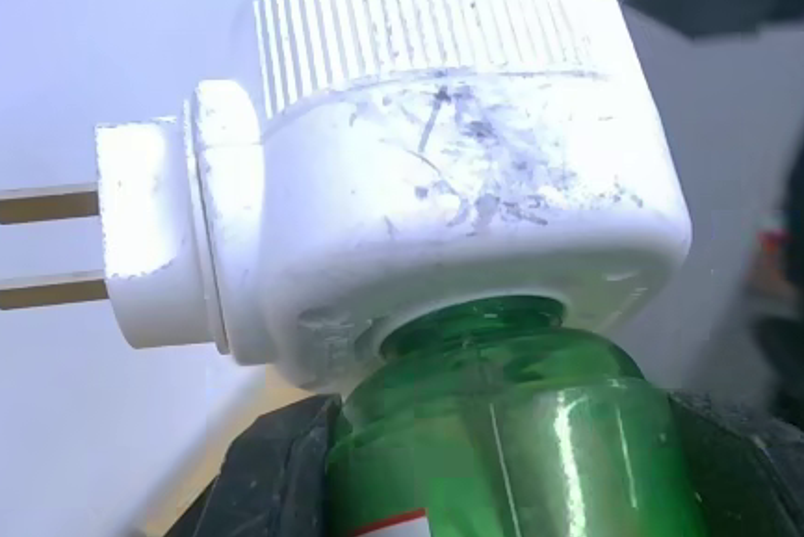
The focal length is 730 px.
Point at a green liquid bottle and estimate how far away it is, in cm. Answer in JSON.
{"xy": [509, 515], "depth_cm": 7.4}
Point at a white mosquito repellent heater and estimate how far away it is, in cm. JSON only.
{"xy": [444, 155], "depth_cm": 7.8}
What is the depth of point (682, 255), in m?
0.086
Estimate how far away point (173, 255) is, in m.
0.085
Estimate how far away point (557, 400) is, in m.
0.076
